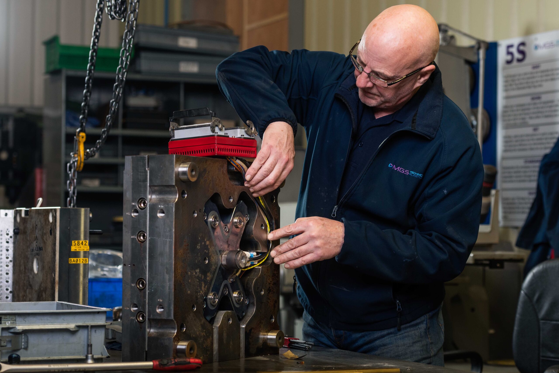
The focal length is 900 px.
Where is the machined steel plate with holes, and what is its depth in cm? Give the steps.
Location: (194, 262)
Endpoints: (176, 156), (213, 360)
Apparent size = √((213 − 176)² + (360 − 156)²) = 207 px
Actual size ≈ 37.8 cm
Distance from the camera = focal length × actual size ÷ apparent size = 900 × 37.8 ÷ 207 = 164.3 cm
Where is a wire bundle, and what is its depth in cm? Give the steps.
Location: (263, 206)
Endpoints: (239, 159), (267, 257)
Apparent size = √((267 − 239)² + (257 − 159)²) = 102 px
Actual size ≈ 19.9 cm
Distance from the camera = focal length × actual size ÷ apparent size = 900 × 19.9 ÷ 102 = 175.6 cm
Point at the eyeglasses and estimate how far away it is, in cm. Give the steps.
Location: (374, 77)
Endpoints: (351, 61), (410, 76)
Apparent size = √((410 − 351)² + (76 − 61)²) = 61 px
Actual size ≈ 13.1 cm
Distance from the camera = focal length × actual size ÷ apparent size = 900 × 13.1 ÷ 61 = 193.3 cm
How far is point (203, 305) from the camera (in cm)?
166.0
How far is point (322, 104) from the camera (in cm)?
207.8
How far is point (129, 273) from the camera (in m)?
1.632
